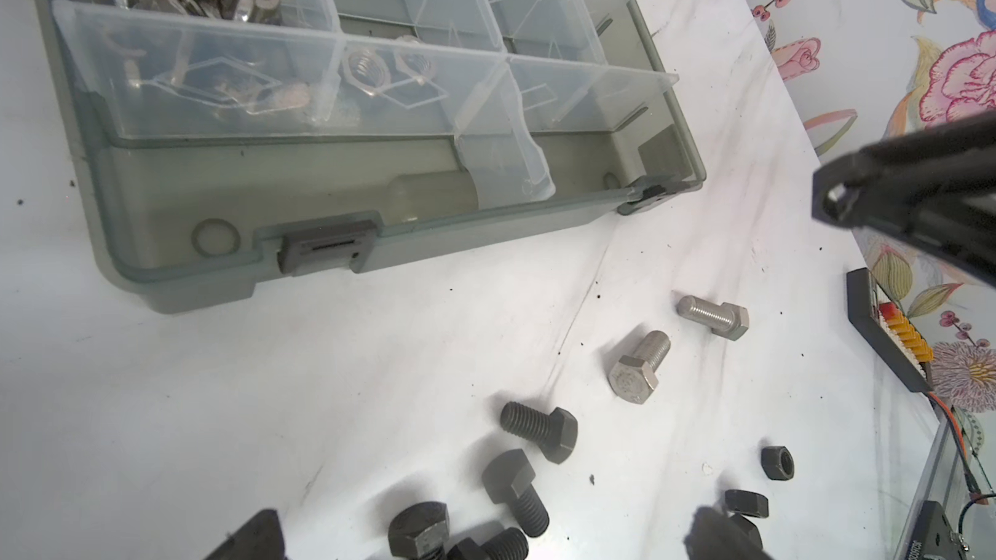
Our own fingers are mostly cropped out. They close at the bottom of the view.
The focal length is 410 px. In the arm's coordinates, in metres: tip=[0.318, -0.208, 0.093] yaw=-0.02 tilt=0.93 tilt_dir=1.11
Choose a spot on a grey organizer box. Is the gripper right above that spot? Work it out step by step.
Grey organizer box: at (451, 107)
Going straight down, the gripper lands at: (377, 504)
Offset right in the picture ≈ 0.014 m
Offset up in the picture ≈ 0.165 m
Picture right, in the arm's axes = (cos(yaw), sin(yaw)) = (cos(-0.02), sin(-0.02)) = (1.000, -0.020)
Picture up, in the arm's axes = (-sin(yaw), cos(yaw)) = (0.020, 1.000)
Move = offset right × picture right + offset up × picture up = 0.014 × (1.000, -0.020) + 0.165 × (0.020, 1.000) = (0.017, 0.165) m
Target = tip + move = (0.318, -0.208) + (0.017, 0.165) = (0.335, -0.043) m
Distance to move = √(0.017² + 0.165²) = 0.166 m
Lined up (within 0.02 m)? 0.166 ≥ 0.02, so no
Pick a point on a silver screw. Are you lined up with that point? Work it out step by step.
Silver screw: at (631, 376)
Going straight down, the gripper lands at: (377, 504)
Offset right in the picture ≈ 0.133 m
Offset up in the picture ≈ 0.055 m
Picture right, in the arm's axes = (cos(yaw), sin(yaw)) = (cos(-0.02), sin(-0.02)) = (1.000, -0.020)
Picture up, in the arm's axes = (-sin(yaw), cos(yaw)) = (0.020, 1.000)
Move = offset right × picture right + offset up × picture up = 0.133 × (1.000, -0.020) + 0.055 × (0.020, 1.000) = (0.134, 0.052) m
Target = tip + move = (0.318, -0.208) + (0.134, 0.052) = (0.452, -0.156) m
Distance to move = √(0.134² + 0.052²) = 0.144 m
Lined up (within 0.02 m)? 0.144 ≥ 0.02, so no
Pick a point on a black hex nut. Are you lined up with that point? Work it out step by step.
Black hex nut: at (774, 455)
Going straight down, the gripper lands at: (377, 504)
Offset right in the picture ≈ 0.283 m
Offset up in the picture ≈ 0.015 m
Picture right, in the arm's axes = (cos(yaw), sin(yaw)) = (cos(-0.02), sin(-0.02)) = (1.000, -0.020)
Picture up, in the arm's axes = (-sin(yaw), cos(yaw)) = (0.020, 1.000)
Move = offset right × picture right + offset up × picture up = 0.283 × (1.000, -0.020) + 0.015 × (0.020, 1.000) = (0.283, 0.009) m
Target = tip + move = (0.318, -0.208) + (0.283, 0.009) = (0.601, -0.199) m
Distance to move = √(0.283² + 0.009²) = 0.283 m
Lined up (within 0.02 m)? 0.283 ≥ 0.02, so no
